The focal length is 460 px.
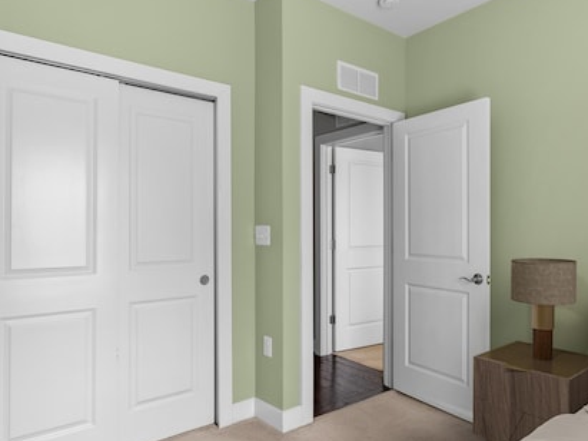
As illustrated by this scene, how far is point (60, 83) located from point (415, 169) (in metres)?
2.19

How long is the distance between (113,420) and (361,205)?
292 cm

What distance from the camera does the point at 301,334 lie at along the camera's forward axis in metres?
2.96

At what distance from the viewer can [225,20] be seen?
3052 mm

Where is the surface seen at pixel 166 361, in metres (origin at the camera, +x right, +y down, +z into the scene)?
(-0.75, 0.84, 2.84)

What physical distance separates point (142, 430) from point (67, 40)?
7.02 feet

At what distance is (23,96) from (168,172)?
779mm

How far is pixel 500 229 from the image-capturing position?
2.91 meters

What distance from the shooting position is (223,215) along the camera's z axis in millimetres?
2984

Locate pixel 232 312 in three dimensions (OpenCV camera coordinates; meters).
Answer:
(-0.39, 0.60, 3.05)

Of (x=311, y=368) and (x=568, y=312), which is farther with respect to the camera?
(x=311, y=368)

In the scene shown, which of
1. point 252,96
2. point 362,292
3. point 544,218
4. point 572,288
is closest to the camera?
point 572,288

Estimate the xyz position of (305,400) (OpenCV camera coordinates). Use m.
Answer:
(0.08, 1.15, 2.94)

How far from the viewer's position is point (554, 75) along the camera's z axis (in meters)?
2.61

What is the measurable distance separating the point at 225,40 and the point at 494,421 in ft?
9.04

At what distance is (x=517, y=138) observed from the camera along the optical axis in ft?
9.22

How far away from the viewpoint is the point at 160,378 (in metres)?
2.81

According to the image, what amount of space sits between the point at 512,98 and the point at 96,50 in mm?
2443

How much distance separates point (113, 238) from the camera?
2632mm

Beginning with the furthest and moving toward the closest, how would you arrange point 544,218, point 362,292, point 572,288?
point 362,292
point 544,218
point 572,288

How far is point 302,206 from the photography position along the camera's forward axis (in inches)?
117

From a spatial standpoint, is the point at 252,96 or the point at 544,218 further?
the point at 252,96
